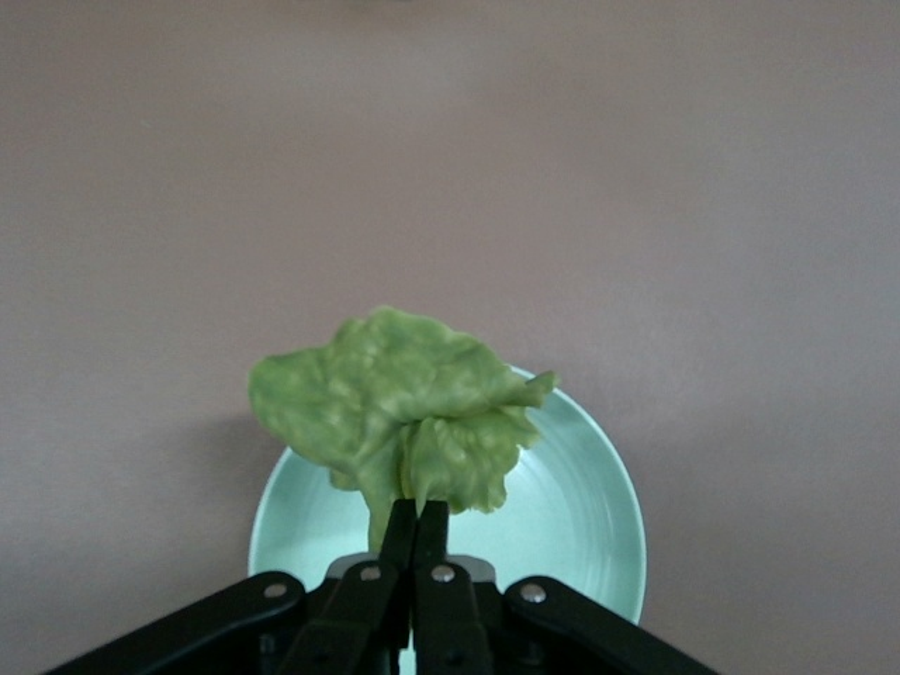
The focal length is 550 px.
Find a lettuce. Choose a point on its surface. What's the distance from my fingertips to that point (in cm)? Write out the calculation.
Where the fingertips would meet: at (420, 549), depth ≈ 16.4 cm
Lettuce: at (398, 404), depth ≈ 15.9 cm
Forward = object depth - fingertip depth = 15.9 - 16.4 = -0.5 cm
Right of the fingertips ≈ -0.6 cm
Down from the fingertips ≈ -4.5 cm
Distance = √(forward² + right² + down²) = √((-0.5)² + (-0.6)² + (-4.5)²) = 4.6 cm
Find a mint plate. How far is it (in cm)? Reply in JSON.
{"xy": [577, 512], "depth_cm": 28.9}
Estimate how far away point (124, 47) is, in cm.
31.8
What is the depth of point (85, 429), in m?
0.270
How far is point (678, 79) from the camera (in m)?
0.376
